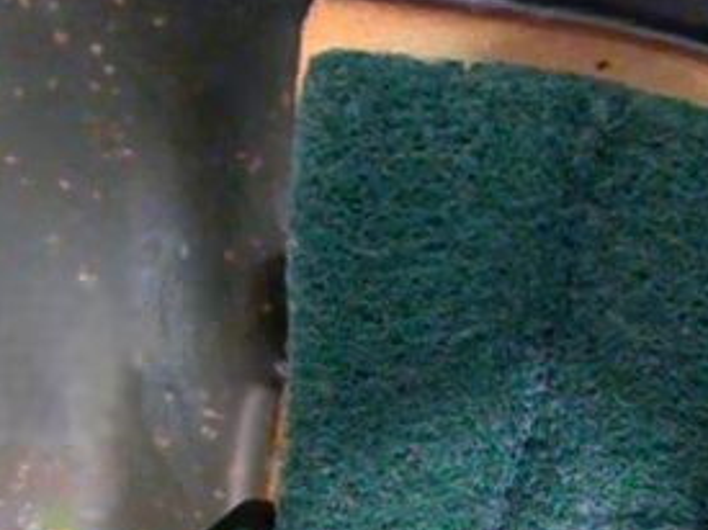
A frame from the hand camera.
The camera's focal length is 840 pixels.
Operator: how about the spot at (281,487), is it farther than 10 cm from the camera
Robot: No
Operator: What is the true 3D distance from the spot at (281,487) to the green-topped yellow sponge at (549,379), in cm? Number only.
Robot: 2.9
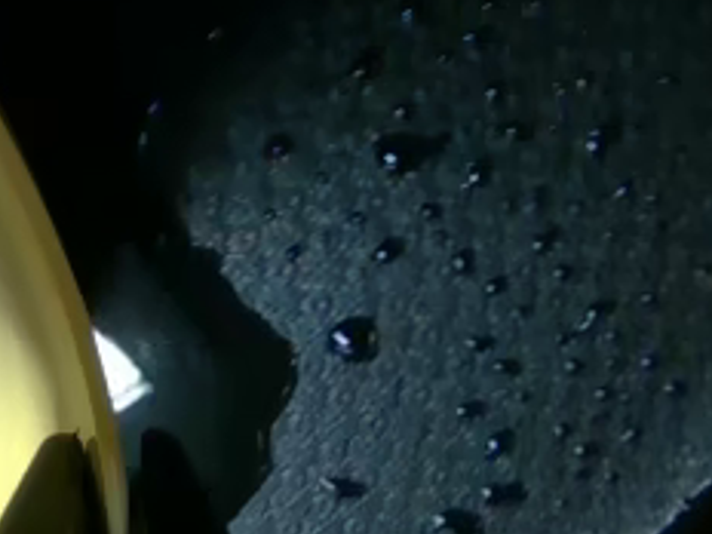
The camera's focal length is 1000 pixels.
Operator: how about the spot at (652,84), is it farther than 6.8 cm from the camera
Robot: Yes
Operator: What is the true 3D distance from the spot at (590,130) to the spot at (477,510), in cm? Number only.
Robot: 5.9
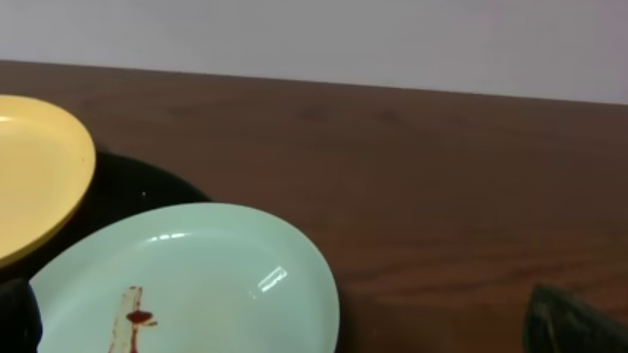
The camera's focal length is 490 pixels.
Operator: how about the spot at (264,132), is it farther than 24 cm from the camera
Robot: Yes
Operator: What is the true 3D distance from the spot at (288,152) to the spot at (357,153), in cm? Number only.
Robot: 6.6
